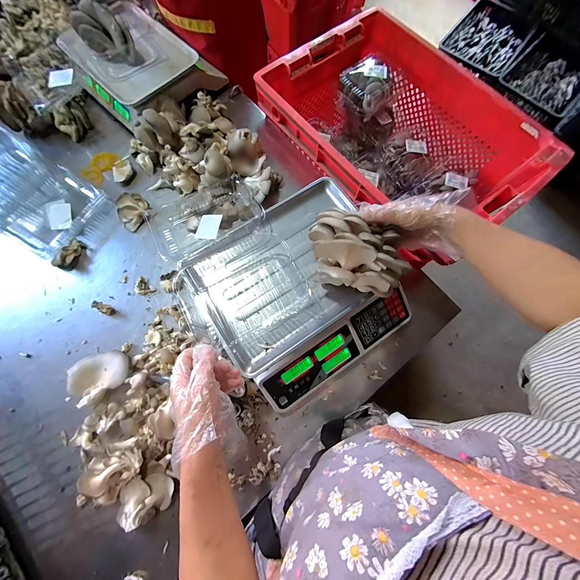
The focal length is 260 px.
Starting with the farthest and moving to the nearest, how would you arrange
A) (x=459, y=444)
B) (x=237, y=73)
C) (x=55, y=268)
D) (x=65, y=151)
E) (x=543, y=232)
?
(x=543, y=232) > (x=237, y=73) > (x=65, y=151) > (x=55, y=268) > (x=459, y=444)

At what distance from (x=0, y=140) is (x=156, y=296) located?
0.51 m

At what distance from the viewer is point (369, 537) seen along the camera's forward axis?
0.18 m

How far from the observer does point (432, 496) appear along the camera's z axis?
7.49 inches

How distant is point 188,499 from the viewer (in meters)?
0.28

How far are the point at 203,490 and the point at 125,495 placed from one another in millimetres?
274

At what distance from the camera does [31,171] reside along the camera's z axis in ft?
1.94

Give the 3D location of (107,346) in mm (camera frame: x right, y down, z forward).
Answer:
(-372, 115, 531)

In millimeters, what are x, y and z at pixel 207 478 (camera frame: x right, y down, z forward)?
(-92, 209, 290)

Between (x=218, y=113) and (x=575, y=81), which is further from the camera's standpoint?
(x=575, y=81)

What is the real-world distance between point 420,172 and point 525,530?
801 mm

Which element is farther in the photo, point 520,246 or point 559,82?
point 559,82

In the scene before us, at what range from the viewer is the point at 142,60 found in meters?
0.61

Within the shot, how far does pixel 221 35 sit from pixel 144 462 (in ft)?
3.29

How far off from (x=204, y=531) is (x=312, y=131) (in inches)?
26.73

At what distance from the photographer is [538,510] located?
0.16 m

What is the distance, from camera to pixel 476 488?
18.6cm

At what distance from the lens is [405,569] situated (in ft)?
0.53

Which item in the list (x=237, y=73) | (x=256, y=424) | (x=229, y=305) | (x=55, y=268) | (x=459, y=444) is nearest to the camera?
(x=459, y=444)

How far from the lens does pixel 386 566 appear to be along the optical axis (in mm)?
170

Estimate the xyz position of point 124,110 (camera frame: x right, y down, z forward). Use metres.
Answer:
(-0.392, -0.426, 0.619)

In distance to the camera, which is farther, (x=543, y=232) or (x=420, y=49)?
(x=543, y=232)

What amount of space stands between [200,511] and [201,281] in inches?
12.19
